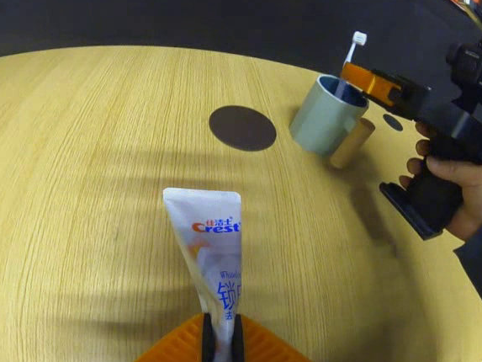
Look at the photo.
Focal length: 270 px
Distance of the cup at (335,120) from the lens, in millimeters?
269 mm.
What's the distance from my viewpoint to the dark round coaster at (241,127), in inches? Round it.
13 in.
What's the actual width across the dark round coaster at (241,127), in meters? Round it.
0.09 m.
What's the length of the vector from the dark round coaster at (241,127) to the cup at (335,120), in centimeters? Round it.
11 cm.
